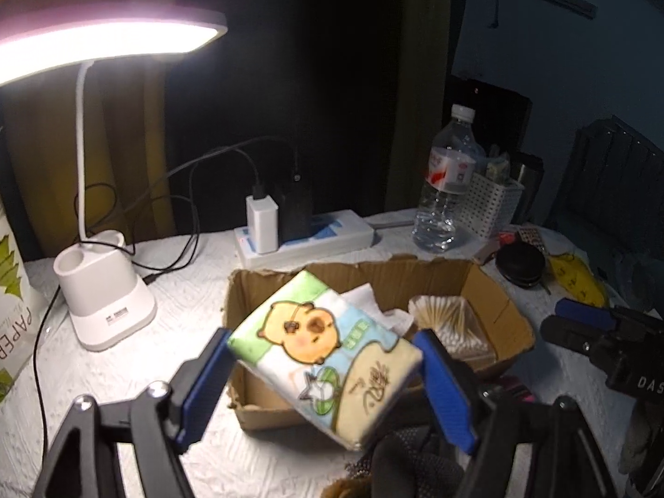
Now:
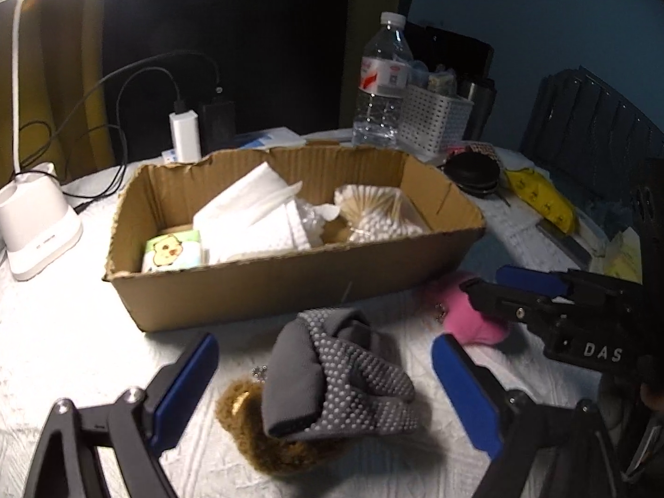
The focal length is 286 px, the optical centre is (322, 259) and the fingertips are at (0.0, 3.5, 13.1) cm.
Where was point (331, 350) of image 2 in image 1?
[420, 463]
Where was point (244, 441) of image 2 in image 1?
out of view
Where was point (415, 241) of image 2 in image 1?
[478, 360]
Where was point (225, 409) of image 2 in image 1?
out of view
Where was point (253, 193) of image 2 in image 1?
[348, 313]
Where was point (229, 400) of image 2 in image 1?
[336, 495]
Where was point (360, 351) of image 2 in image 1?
[439, 460]
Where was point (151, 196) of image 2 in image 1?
[242, 297]
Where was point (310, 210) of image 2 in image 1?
[393, 329]
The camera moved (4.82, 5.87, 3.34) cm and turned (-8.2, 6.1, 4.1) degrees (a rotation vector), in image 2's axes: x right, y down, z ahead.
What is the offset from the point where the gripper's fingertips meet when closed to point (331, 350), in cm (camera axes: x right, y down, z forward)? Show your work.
In image 1: (420, 463)
Lens distortion: too large to triangulate
Depth ≈ 12.1 cm
Right of the camera ≈ 0.4 cm
Down from the camera ≈ 4.0 cm
From the fingertips = (right, down, depth) - fingertips = (0.4, 4.0, 12.1) - (0.0, 3.5, 13.1) = (0.4, 0.5, -1.0) cm
Between the fingers? yes
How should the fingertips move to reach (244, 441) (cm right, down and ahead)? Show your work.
In image 1: out of view, so can't triangulate
Depth ≈ 11.1 cm
Right of the camera ≈ -3.6 cm
Down from the camera ≈ 8.6 cm
From the fingertips = (right, down, depth) - fingertips = (-3.6, 8.6, 11.1) - (0.0, 3.5, 13.1) = (-3.6, 5.1, -2.0) cm
Between the fingers? no
